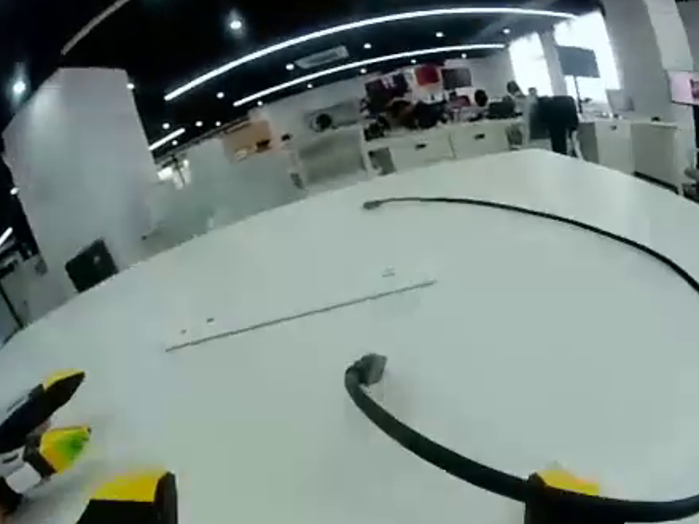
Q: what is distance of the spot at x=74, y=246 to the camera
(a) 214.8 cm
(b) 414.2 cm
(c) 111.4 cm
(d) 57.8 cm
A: a
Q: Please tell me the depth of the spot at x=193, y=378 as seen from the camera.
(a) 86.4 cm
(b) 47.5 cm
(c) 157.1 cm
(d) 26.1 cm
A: d
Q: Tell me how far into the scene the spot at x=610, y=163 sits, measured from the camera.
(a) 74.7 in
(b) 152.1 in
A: a
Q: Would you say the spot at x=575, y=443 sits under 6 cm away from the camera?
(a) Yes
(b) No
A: b
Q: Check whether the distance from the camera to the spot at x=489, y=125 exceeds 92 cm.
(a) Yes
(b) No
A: a
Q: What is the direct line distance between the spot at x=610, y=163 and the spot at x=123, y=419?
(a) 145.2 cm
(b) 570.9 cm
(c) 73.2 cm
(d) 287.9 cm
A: d
